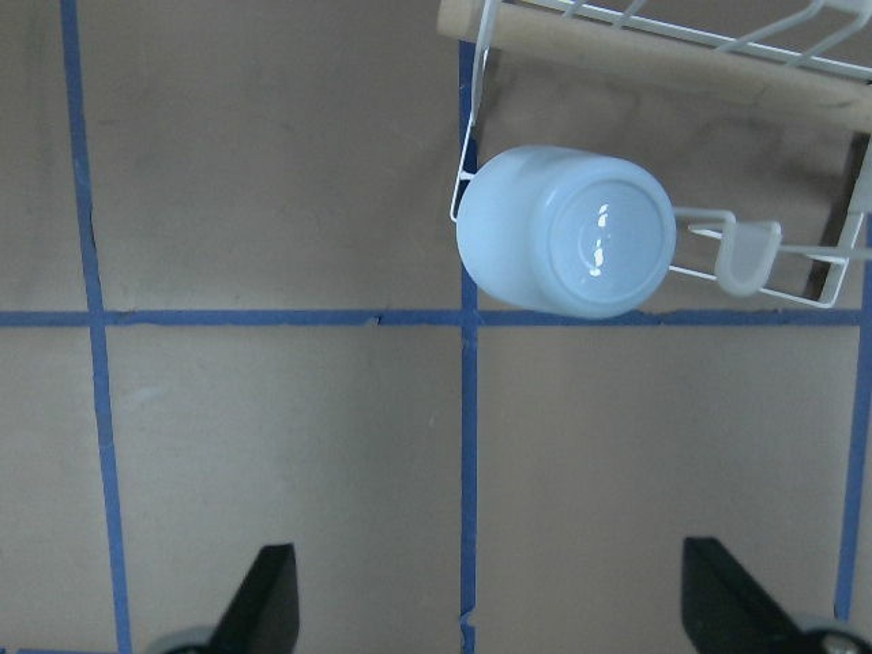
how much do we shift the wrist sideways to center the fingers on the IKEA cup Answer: 3.3 cm right
